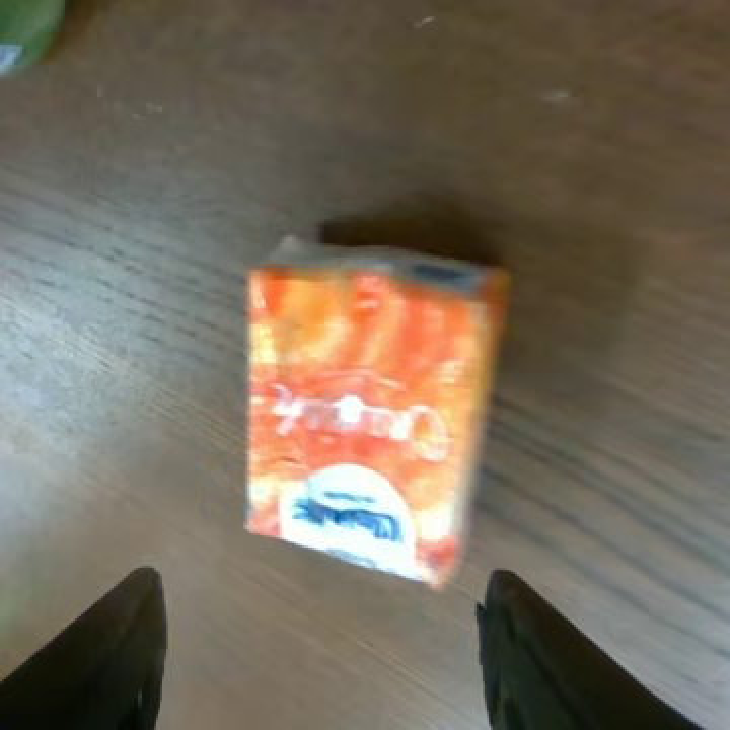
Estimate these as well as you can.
- Could a parallel gripper set to 10cm close around the orange packet @ [376, 321]?
= yes
- How far is the orange packet @ [376, 321] from where the picture was taken, in centimeters? A rough figure will do.
= 13
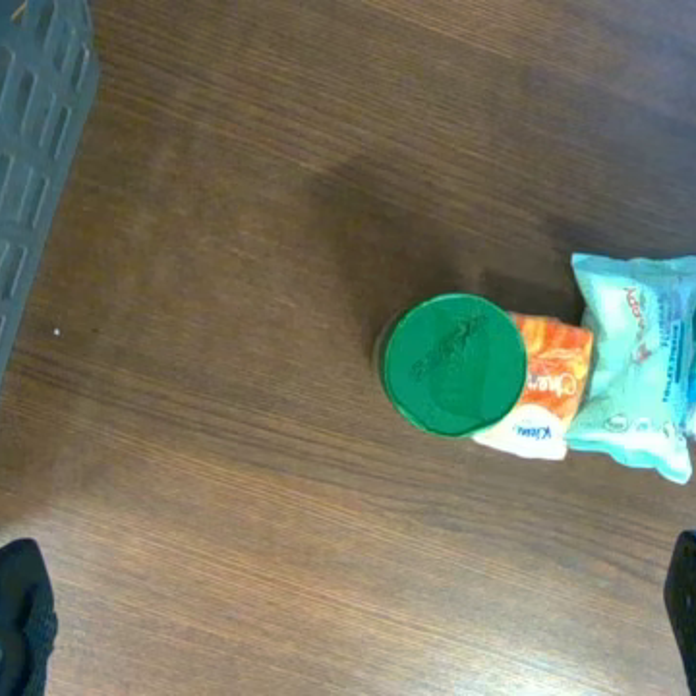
- Could a parallel gripper set to 10cm close around the green-lidded jar @ [449, 348]?
= yes
- How far is the green-lidded jar @ [449, 348] from where the picture was taken, in centimeters? A rough figure will do.
= 29
